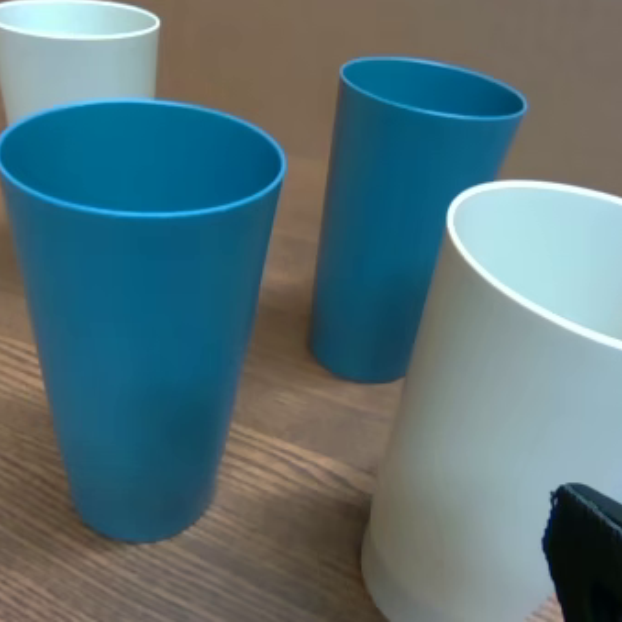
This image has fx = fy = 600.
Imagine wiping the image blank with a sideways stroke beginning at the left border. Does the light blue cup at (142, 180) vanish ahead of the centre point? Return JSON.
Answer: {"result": "yes"}
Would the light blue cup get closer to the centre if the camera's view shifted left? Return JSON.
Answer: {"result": "yes"}
